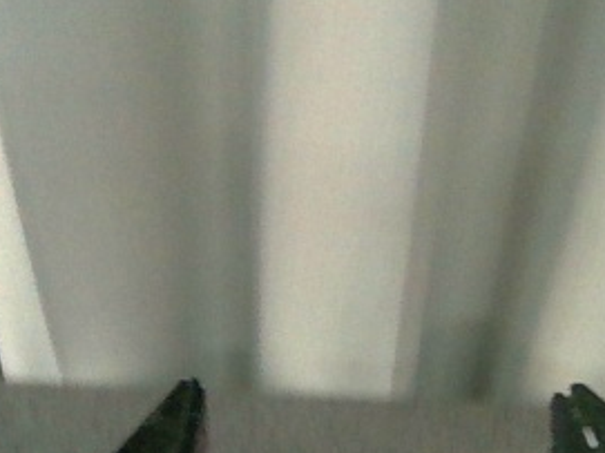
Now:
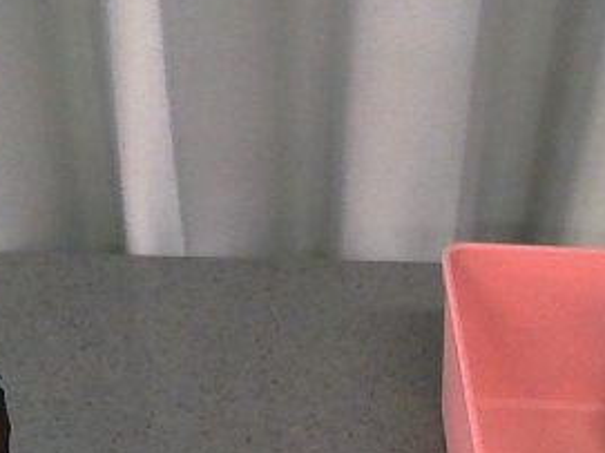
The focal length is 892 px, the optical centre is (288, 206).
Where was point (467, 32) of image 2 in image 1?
[406, 146]
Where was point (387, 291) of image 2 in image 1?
[304, 444]
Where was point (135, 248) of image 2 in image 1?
[3, 370]
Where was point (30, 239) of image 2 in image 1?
out of view
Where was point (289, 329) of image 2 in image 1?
out of view
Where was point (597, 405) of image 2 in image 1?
out of view
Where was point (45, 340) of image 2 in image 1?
out of view
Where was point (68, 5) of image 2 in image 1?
out of view
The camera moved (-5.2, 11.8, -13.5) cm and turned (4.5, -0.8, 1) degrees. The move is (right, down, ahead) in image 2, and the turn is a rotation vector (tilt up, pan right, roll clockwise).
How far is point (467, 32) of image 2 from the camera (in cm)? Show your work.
In image 1: (406, 146)
Lens distortion: small
With the camera's turn undone = (406, 146) rotated by (-4.5, 0.8, -1) degrees = (418, 214)
Disparity in y = 214 − 32 = 182 px
Pixels from centre = 214 − 206 = 8 px
Depth = (focal length × move down − pixels from centre × move ahead) / disparity = (892 × 11.8 − 8 × (-13.5)) / 182 = (10525.6 − (-108)) / 182 = 10633.6 / 182 = 58.4 cm
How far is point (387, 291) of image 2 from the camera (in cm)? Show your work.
In image 1: (304, 444)
Lens distortion: small
With the camera's turn undone = (304, 444) rotated by (-4.5, 0.8, -1) degrees = (322, 520)
Disparity in y = 520 − 291 = 229 px
Pixels from centre = 520 − 206 = 314 px
Depth = (focal length × move down − pixels from centre × move ahead) / disparity = (892 × 11.8 − 314 × (-13.5)) / 229 = (10525.6 − (-4239)) / 229 = 14764.6 / 229 = 64.5 cm
